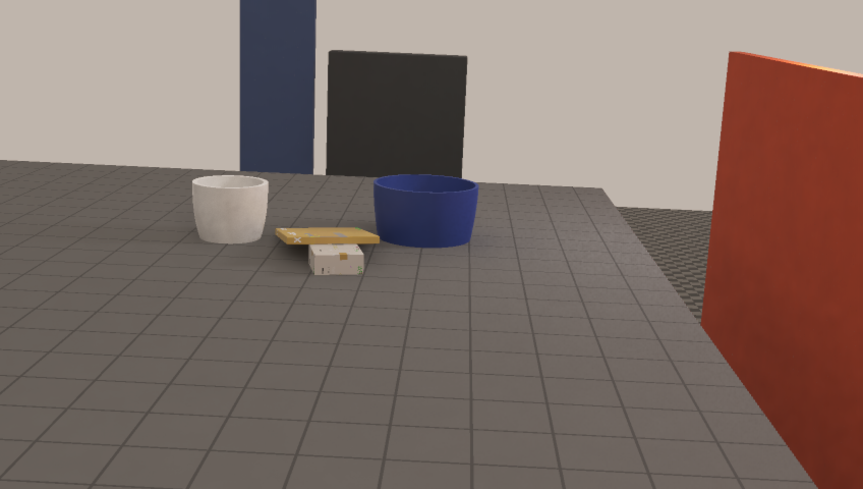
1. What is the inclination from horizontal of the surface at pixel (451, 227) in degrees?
Roughly 83 degrees.
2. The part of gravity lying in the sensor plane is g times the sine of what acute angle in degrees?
Roughly 77 degrees.
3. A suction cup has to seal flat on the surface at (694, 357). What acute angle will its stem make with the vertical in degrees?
Roughly 0 degrees.
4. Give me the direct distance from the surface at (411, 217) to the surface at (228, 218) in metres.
Roughly 0.192 meters.
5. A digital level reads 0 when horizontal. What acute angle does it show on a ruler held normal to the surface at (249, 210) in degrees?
Roughly 5 degrees.
